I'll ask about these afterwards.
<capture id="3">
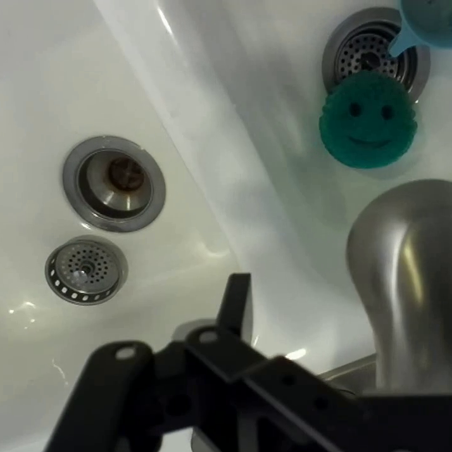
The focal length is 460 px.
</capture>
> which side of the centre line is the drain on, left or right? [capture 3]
right
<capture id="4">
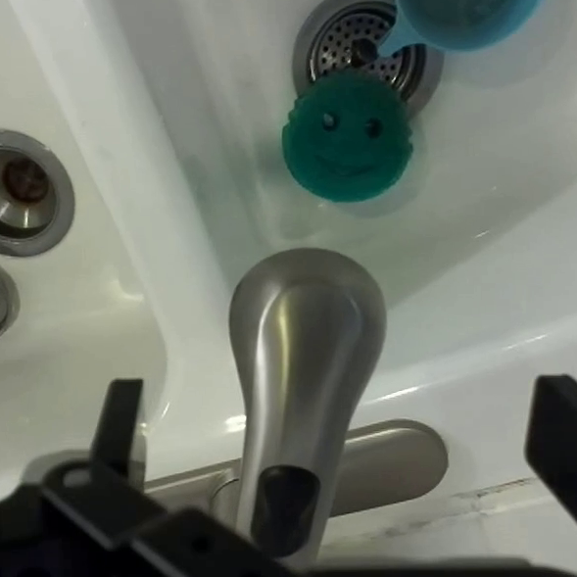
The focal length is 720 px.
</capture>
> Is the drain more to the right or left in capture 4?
left
